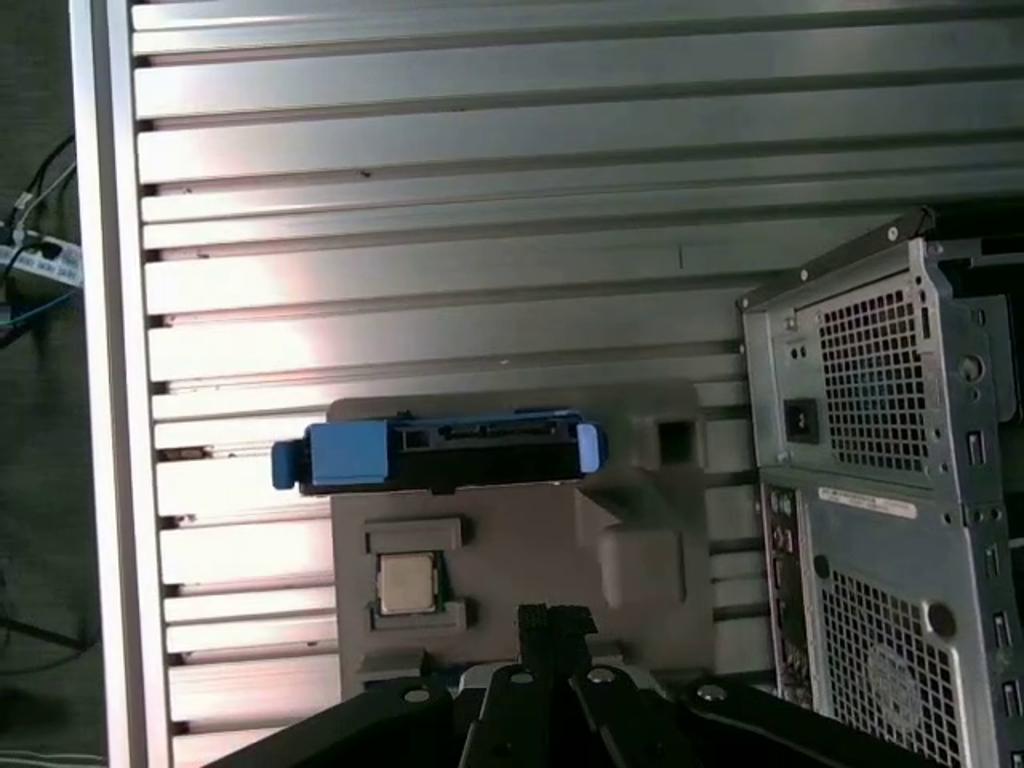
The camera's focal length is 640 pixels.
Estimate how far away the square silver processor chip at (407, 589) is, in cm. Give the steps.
Real span ≈ 3.2 cm
Edges: (407, 554), (407, 613)
Apparent span = 613 - 554 = 59 px
Depth = focal length * real span / apparent span = 640 * 3.2 / 59 = 34.7 cm
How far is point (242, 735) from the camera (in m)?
0.369
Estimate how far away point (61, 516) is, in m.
1.184
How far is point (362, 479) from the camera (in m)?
0.216
